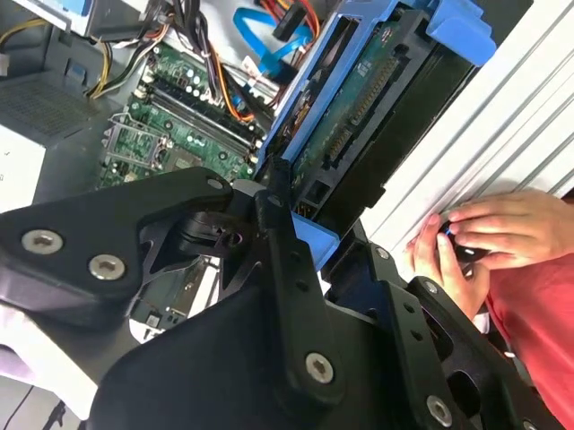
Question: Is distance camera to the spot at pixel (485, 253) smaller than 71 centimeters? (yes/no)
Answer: Yes.

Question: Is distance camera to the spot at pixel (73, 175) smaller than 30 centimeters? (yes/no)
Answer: No.

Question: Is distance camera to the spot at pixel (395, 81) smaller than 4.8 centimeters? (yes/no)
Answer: No.

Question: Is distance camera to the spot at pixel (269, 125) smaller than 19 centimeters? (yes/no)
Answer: No.

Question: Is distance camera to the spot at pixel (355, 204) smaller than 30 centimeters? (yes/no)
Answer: Yes.

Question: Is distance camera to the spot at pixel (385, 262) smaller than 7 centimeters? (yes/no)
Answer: No.

